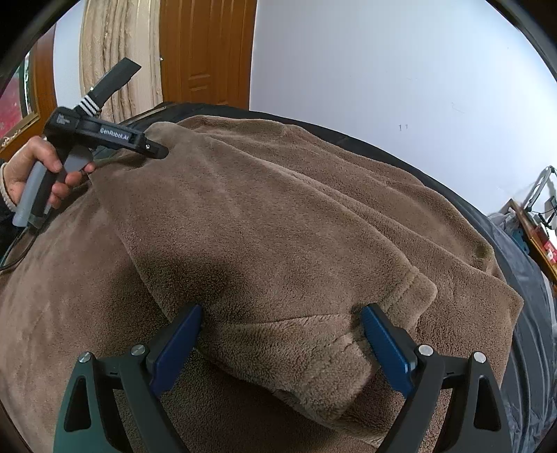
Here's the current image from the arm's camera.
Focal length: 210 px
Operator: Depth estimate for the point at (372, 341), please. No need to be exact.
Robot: The camera is 0.09m from the point at (372, 341).
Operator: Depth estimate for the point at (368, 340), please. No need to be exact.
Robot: The camera is 0.10m from the point at (368, 340).
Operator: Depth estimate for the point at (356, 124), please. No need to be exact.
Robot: The camera is 1.15m from the point at (356, 124).
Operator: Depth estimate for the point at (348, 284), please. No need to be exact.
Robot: The camera is 0.12m from the point at (348, 284).
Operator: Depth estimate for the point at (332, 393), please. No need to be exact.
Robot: The camera is 0.08m from the point at (332, 393).
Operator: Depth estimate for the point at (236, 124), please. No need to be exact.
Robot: The camera is 0.26m from the point at (236, 124).
